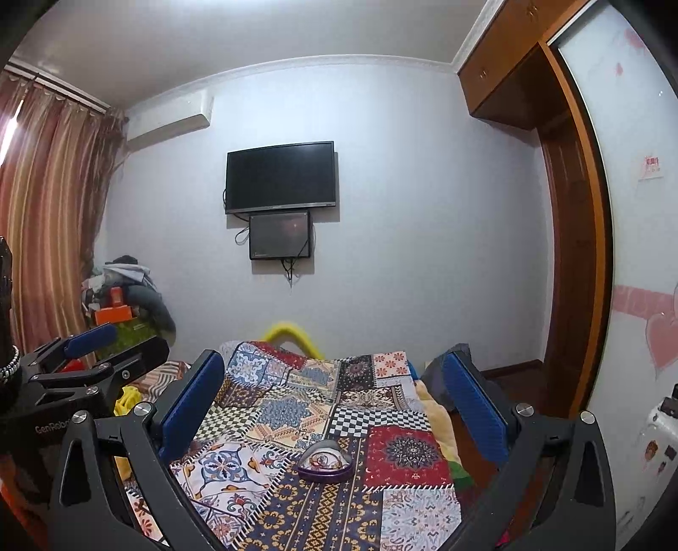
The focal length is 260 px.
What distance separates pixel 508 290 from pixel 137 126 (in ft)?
10.960

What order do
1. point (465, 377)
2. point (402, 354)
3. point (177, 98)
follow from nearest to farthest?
point (465, 377)
point (402, 354)
point (177, 98)

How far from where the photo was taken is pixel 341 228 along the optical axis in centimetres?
165.1

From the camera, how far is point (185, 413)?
8.4 cm

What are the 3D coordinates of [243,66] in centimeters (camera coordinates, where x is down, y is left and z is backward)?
(-180.4, 72.3, -156.3)

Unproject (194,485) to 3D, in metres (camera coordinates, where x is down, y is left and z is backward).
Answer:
(0.339, 0.224, -0.289)

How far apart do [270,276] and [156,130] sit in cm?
160.8

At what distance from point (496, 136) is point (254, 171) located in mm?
1875

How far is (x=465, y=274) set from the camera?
1640mm

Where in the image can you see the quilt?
(382, 508)

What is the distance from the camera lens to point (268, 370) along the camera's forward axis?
863 millimetres

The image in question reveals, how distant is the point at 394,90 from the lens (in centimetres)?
154.9

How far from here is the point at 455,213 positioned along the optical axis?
63.27 inches

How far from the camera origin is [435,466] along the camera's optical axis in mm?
365

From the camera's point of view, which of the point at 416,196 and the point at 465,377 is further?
the point at 416,196

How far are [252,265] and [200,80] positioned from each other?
5.776 ft

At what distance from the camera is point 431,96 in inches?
60.56

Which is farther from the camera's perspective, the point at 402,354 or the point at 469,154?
the point at 469,154
